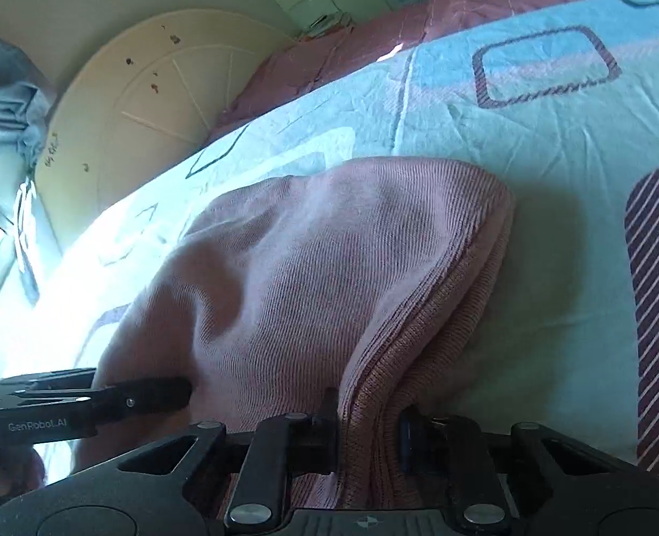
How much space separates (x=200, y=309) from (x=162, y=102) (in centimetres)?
142.9

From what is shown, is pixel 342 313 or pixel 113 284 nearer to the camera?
pixel 342 313

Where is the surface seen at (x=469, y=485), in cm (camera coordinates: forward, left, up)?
(6.0, -2.4, -3.8)

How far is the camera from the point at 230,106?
1.594m

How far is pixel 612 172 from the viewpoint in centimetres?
15.1

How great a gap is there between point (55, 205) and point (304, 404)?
1.210m

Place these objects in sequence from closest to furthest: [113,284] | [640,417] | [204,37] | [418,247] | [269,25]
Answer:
[640,417] < [418,247] < [113,284] < [204,37] < [269,25]

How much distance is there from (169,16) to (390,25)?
3.070 ft

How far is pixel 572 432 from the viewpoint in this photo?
0.108m

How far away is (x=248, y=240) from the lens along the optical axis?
0.225 m

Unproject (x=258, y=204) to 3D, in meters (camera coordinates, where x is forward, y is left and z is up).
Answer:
(0.251, 0.045, 0.041)

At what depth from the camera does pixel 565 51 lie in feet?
0.731

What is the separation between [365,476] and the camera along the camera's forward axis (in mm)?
104

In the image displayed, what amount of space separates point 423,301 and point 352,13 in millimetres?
2421

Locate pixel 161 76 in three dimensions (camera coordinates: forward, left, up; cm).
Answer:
(133.9, 67.0, 75.6)

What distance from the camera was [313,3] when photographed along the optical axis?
2005 mm

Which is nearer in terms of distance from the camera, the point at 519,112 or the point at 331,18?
the point at 519,112

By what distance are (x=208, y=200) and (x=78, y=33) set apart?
1.353 meters

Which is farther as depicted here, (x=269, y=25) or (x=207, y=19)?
(x=269, y=25)

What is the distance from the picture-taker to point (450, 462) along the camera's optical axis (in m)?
0.068

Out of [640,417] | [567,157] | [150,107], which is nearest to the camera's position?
[640,417]

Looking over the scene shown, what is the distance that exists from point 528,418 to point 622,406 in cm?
3.5

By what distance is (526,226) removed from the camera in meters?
0.166
